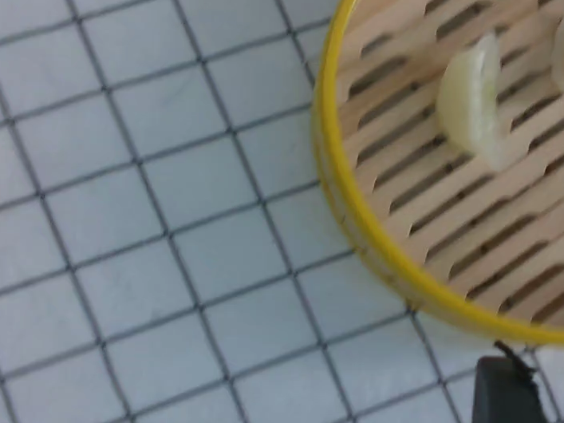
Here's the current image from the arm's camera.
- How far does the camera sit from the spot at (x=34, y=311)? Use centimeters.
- 35.3 centimeters or so.
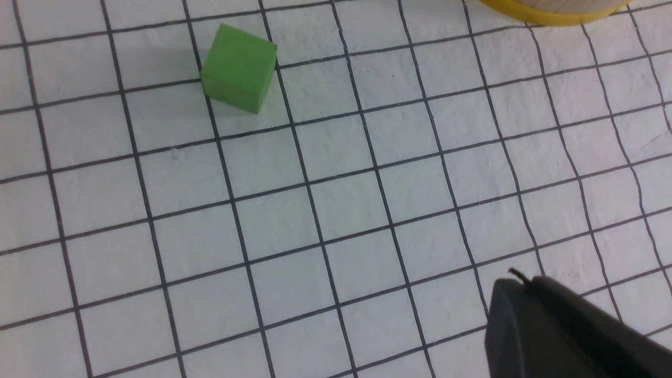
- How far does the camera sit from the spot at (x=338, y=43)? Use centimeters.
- 33.4 centimeters or so.
